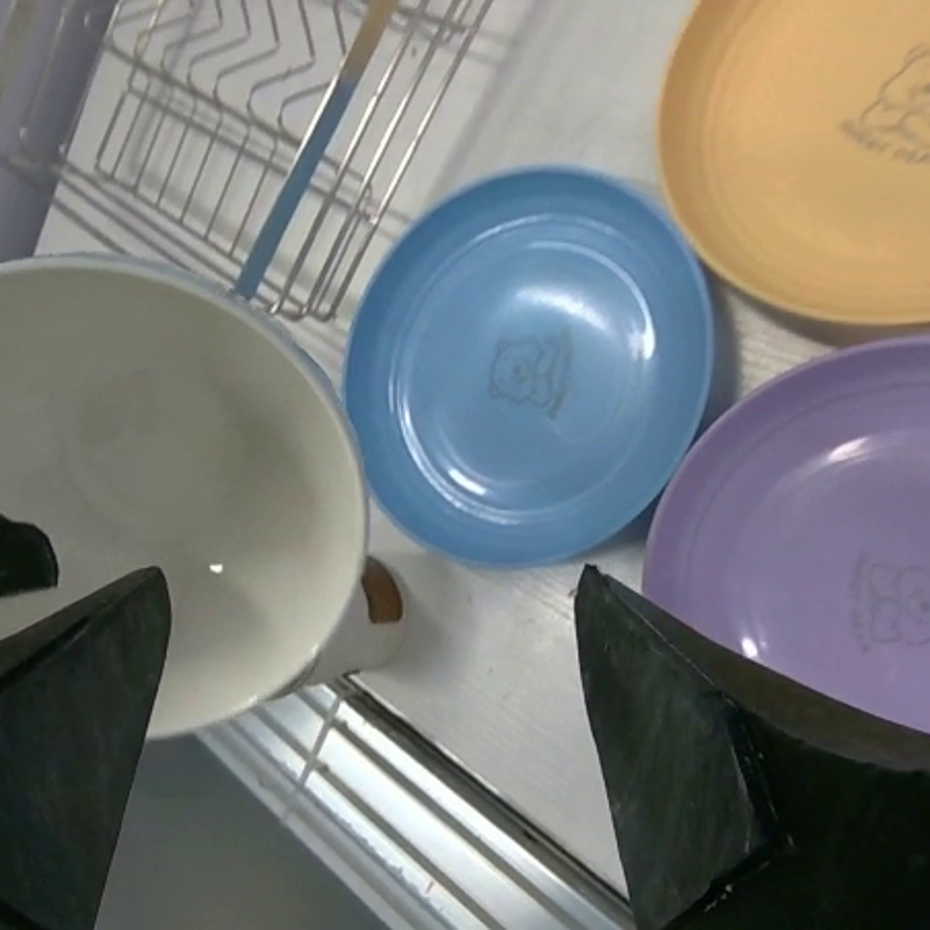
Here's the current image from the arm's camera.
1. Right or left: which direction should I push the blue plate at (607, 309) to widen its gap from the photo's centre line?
right
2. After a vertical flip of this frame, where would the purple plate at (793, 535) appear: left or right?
right
